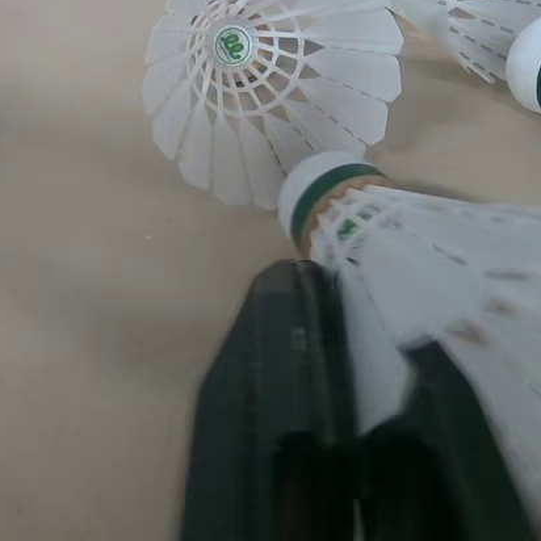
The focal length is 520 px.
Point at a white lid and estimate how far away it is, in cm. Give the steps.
Pixel: (323, 163)
Edge pixels: (279, 214), (345, 152)
Apparent size = √((345 − 279)² + (214 − 152)²) = 91 px
Real size ≈ 2.0 cm
Depth = focal length × real size ÷ apparent size = 520 × 2.0 ÷ 91 = 11.4 cm
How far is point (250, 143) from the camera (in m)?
0.143
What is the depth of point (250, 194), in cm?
14.3
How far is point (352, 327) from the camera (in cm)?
7.2
